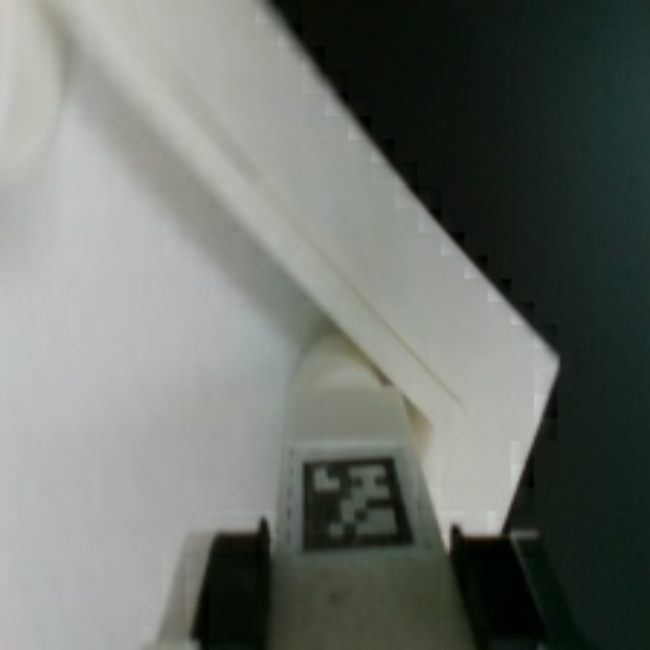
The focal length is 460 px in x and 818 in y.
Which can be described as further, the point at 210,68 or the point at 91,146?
the point at 91,146

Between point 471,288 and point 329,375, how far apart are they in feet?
0.14

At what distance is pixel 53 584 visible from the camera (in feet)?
0.50

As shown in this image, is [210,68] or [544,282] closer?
[210,68]

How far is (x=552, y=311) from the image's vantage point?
158mm

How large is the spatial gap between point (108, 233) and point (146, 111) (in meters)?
0.02

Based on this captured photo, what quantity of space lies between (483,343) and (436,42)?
0.06 metres

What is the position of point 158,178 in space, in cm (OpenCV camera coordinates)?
(-5.2, -2.4, 13.9)

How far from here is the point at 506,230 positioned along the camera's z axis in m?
0.15

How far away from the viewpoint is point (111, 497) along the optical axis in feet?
0.49

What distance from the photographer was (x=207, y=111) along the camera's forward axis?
0.11 meters

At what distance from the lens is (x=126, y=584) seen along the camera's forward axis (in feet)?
0.51

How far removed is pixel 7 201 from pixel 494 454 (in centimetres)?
14.9

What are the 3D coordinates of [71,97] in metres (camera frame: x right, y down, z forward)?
(-0.075, -0.036, 0.133)

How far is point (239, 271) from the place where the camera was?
0.476 feet

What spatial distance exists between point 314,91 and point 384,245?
0.03m

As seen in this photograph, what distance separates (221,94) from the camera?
114 mm

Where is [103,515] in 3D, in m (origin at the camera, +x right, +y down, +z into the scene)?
(-0.074, 0.036, 0.150)

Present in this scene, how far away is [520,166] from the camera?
0.15 meters

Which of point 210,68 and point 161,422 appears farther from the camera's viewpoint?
point 161,422

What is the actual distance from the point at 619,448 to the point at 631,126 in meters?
0.06
